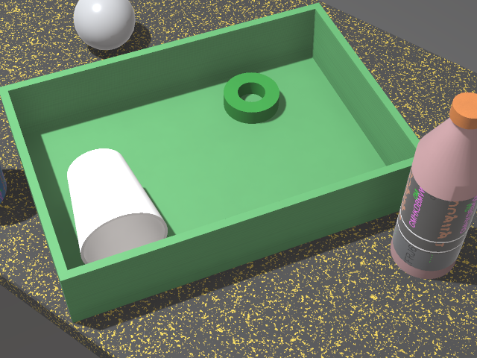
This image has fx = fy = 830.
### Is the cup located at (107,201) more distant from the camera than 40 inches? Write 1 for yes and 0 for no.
0

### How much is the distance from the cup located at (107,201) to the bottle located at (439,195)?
Looks like 11.9 inches.

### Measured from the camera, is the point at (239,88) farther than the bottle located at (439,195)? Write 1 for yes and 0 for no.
1

